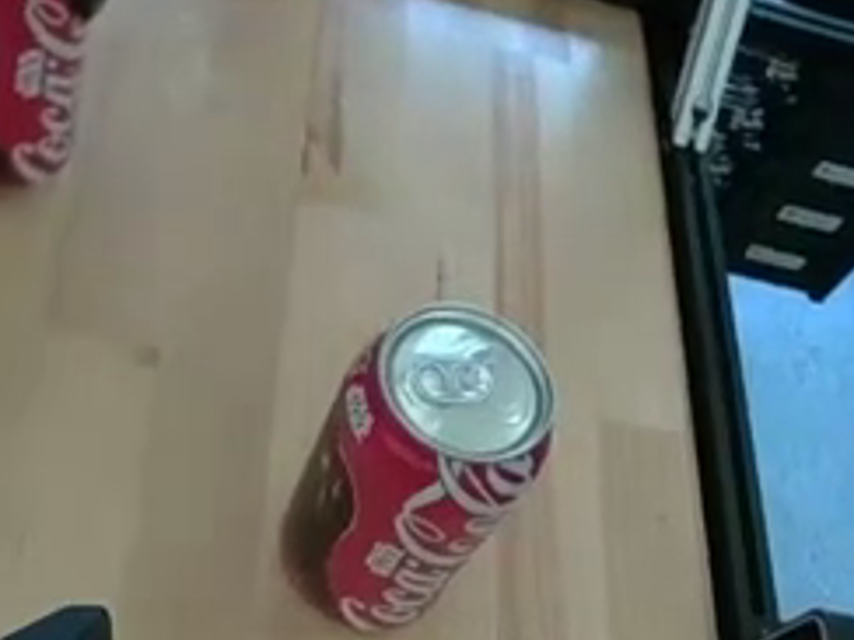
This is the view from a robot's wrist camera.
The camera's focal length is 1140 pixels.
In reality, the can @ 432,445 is 0.061 meters wide.
